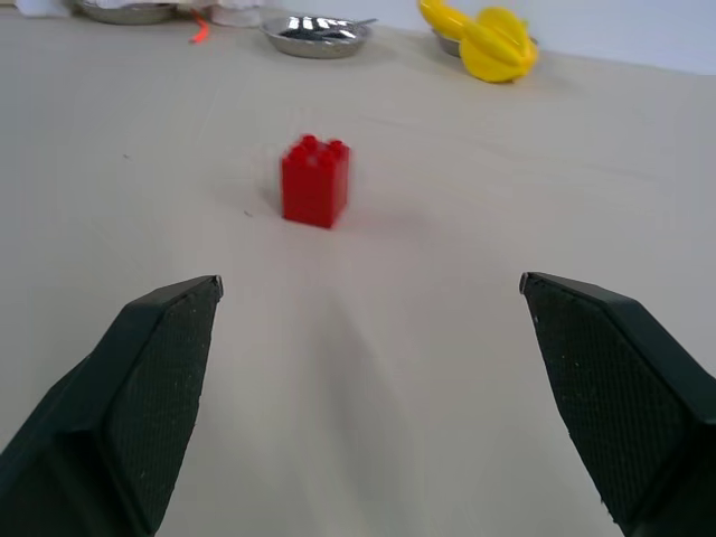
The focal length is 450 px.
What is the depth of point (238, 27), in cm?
65.9
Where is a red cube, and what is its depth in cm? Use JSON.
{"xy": [314, 168], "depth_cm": 22.8}
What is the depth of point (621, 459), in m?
0.07
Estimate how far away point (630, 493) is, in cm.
6.6
